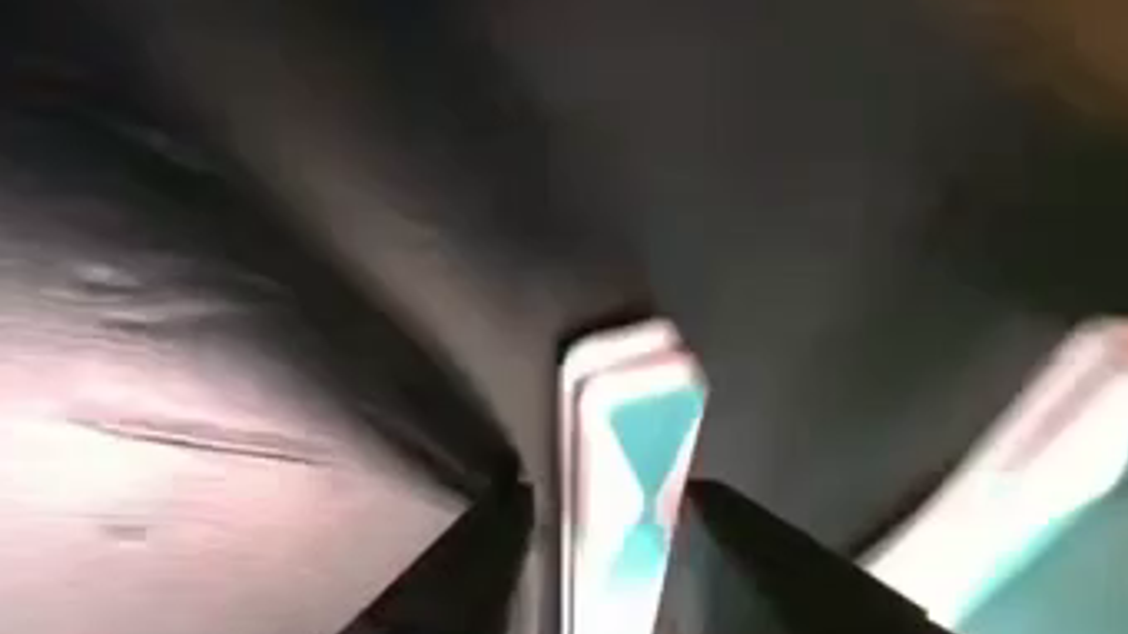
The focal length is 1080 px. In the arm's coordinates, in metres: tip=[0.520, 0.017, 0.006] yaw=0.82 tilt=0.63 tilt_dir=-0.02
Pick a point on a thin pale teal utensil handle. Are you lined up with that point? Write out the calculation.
Thin pale teal utensil handle: pixel (615, 446)
Going straight down, the gripper lands at: (600, 523)
Gap right in the image ~ 0.000 m
Gap up in the image ~ 0.012 m
Image right, in the arm's axes = (cos(yaw), sin(yaw)) = (cos(0.82), sin(0.82)) = (0.682, 0.731)
Image up, in the arm's axes = (-sin(yaw), cos(yaw)) = (-0.731, 0.682)
Move = gap right * image right + gap up * image up = 0.000 * (0.682, 0.731) + 0.012 * (-0.731, 0.682) = (-0.009, 0.008) m
Goal = tip + move = (0.520, 0.017) + (-0.009, 0.008) = (0.511, 0.025) m
Length of the move = sqrt((-0.009)**2 + 0.008**2) = 0.012 m
Lined up (within 0.02 m)? 0.012 < 0.02, so yes
